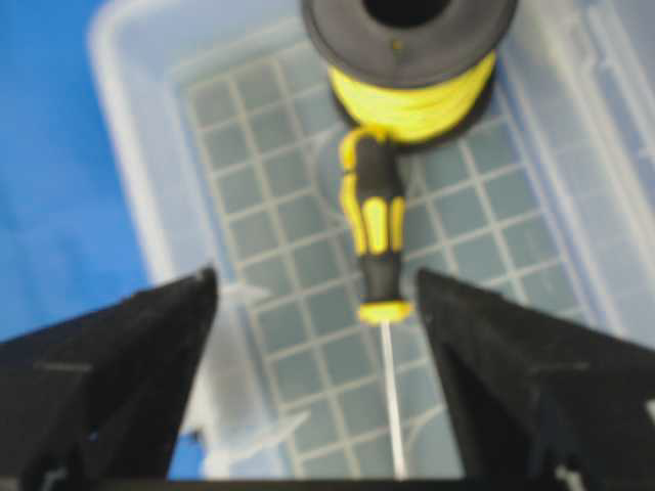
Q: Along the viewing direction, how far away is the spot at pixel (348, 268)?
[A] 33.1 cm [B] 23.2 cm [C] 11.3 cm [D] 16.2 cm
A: [A]
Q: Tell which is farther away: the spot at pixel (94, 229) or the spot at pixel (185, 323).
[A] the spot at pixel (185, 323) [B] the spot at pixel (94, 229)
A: [B]
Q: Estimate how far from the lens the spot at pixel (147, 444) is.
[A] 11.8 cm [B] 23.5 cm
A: [A]
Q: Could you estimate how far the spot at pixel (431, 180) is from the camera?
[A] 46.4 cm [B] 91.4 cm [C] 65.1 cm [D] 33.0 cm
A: [D]
